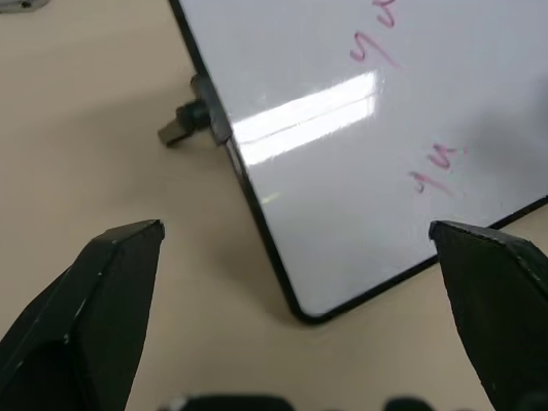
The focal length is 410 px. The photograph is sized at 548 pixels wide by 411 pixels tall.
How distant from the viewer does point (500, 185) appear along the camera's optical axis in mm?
223

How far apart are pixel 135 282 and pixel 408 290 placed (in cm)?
15.0

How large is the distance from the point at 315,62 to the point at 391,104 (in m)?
0.045

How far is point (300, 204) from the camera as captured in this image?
0.186 meters

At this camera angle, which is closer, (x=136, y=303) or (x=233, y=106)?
(x=136, y=303)

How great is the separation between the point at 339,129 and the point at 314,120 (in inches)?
0.53

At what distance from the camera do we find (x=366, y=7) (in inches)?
8.58

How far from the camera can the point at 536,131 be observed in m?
0.239

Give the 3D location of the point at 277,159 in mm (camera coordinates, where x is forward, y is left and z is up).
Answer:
(186, -2, 21)

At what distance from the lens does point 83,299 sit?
0.207 feet

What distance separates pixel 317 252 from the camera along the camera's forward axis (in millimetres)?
185

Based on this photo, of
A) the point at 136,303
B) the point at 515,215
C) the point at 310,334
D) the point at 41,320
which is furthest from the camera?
the point at 515,215

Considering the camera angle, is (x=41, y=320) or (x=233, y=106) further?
(x=233, y=106)

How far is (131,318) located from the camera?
7.9 cm

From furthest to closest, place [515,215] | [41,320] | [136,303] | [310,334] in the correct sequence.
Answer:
[515,215] > [310,334] > [136,303] > [41,320]

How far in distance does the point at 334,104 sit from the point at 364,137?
0.022 m

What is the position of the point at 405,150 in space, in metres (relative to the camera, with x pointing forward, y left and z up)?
(0.207, -0.066, 0.028)

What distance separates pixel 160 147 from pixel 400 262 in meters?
0.168

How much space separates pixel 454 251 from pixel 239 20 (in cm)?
15.2

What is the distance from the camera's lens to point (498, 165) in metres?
0.224

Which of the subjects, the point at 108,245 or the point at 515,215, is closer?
the point at 108,245

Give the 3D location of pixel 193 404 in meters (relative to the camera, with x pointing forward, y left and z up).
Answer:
(0.051, 0.010, -0.025)

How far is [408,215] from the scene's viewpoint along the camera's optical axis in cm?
20.2
